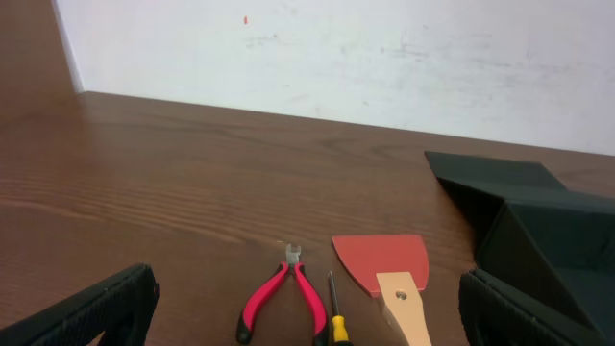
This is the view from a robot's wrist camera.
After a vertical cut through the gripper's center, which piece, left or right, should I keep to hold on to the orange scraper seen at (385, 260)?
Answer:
right
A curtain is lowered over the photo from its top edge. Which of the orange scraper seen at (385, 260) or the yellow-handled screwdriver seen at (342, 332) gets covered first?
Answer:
the orange scraper
